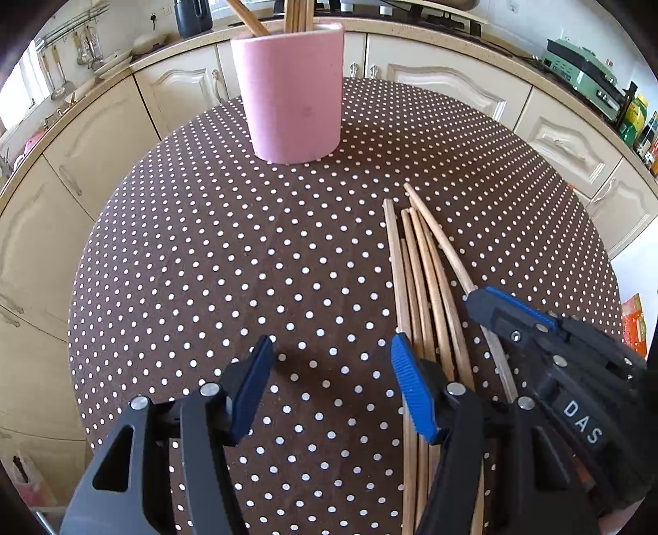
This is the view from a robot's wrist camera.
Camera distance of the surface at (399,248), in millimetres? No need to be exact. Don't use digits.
one hundred forty-five millimetres
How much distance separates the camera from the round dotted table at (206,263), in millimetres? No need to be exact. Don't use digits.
one hundred forty-three millimetres
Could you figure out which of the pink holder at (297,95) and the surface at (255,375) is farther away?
the pink holder at (297,95)
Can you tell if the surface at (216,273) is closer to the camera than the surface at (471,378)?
no
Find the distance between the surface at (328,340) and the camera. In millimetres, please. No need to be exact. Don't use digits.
one hundred twenty-three millimetres
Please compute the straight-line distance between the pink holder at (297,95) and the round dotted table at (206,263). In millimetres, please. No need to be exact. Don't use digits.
one hundred twenty-three millimetres
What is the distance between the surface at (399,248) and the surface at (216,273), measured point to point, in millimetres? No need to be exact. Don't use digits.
one hundred nine millimetres
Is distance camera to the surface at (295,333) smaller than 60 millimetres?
no
